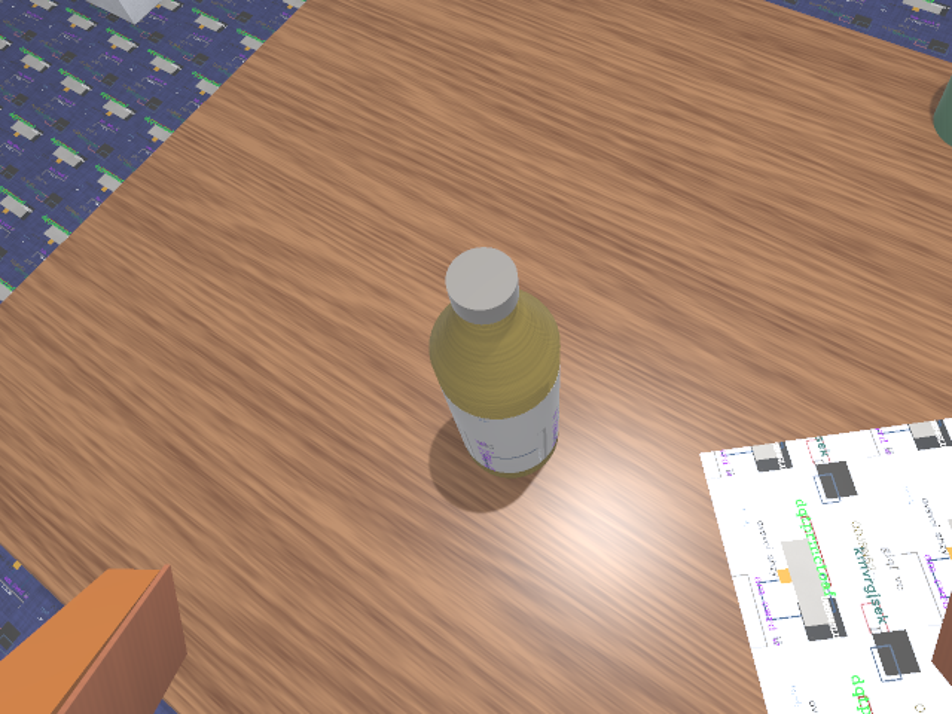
1. sideways + vertical offset from gripper axis to the surface at (756,631)
Use cm.
15.2 centimeters right, 22.3 centimeters down
2. Of the bottle and the surface at (638,576), which is nearer to your fingertips?
the bottle
3. Test item: indicate whether the surface at (348,394) is located left or right of the gripper.
left
4. How far away does the surface at (348,394) sit from the point where this was shot? Use cm.
49.0 centimeters
